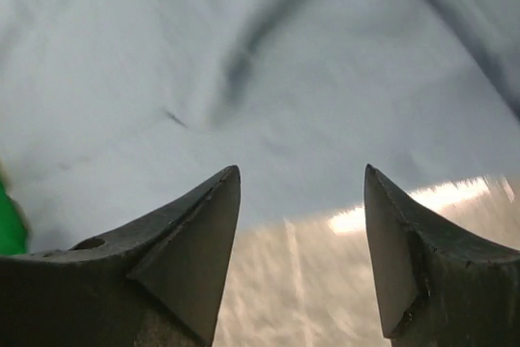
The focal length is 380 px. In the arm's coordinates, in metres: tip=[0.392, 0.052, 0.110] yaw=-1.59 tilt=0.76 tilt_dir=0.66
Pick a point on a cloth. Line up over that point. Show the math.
Cloth: pixel (297, 41)
Where the gripper would land: (392, 116)
Error right in the image: about -0.066 m
Error up in the image: about 0.043 m
Image right, in the arm's axes = (cos(yaw), sin(yaw)) = (cos(-1.59), sin(-1.59)) = (-0.019, -1.000)
Image up, in the arm's axes = (-sin(yaw), cos(yaw)) = (1.000, -0.019)
Move = error right * image right + error up * image up = -0.066 * (-0.019, -1.000) + 0.043 * (1.000, -0.019) = (0.044, 0.065) m
Goal = tip + move = (0.392, 0.052) + (0.044, 0.065) = (0.436, 0.117) m
Distance to move = sqrt(0.044^2 + 0.065^2) = 0.078 m
Lined up to begin with (within 0.02 m)? 0.078 >= 0.02, so no
